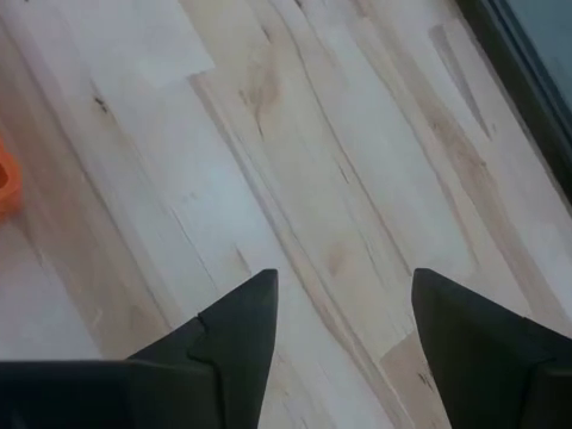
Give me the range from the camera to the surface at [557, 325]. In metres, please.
0.287
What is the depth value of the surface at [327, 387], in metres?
0.229
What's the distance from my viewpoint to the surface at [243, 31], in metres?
0.264
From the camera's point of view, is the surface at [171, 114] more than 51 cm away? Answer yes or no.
no
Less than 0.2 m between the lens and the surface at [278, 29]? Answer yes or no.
no
